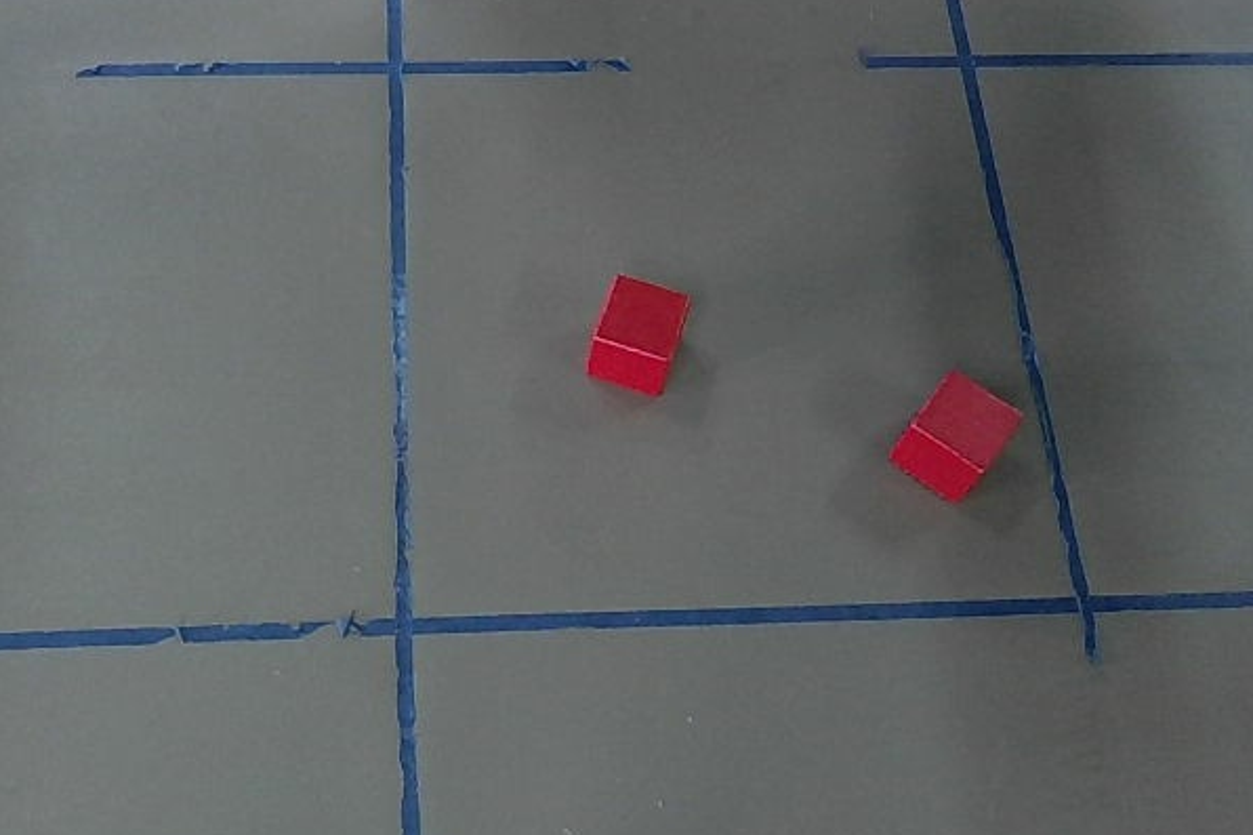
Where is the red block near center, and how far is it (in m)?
(638, 337), 0.863 m
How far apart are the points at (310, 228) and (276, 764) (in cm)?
34.7
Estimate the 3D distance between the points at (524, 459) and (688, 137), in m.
0.27
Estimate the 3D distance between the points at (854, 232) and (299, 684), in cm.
46.6
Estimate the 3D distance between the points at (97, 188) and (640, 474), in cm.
40.1
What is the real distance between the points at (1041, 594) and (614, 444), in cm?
26.7
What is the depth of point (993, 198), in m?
0.97
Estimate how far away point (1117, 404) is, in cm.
91.9
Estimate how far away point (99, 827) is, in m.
0.78
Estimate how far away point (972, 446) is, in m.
0.84
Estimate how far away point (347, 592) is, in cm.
84.6
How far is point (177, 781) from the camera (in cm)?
79.4
